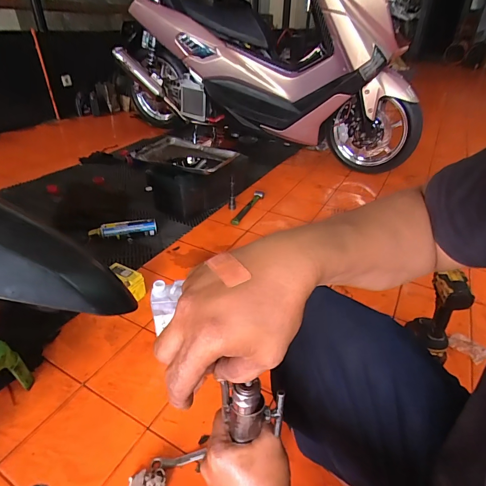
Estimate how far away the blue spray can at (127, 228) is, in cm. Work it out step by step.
Edges: (88, 231), (157, 228)
Real span across the view ≈ 26.3 cm
Span in the image = sqrt((157 - 88)^2 + (231 - 228)^2) = 69 px
Focal length ≈ 330 px
Depth = focal length * real span / span in the image = 330 * 26.3 / 69 = 125.8 cm
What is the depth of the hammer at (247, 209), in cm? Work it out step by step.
Edges: (262, 191), (231, 224)
Real span across the view ≈ 20.4 cm
Span in the image = sqrt((262 - 231)^2 + (224 - 191)^2) = 45 px
Depth = focal length * real span / span in the image = 330 * 20.4 / 45 = 149.6 cm
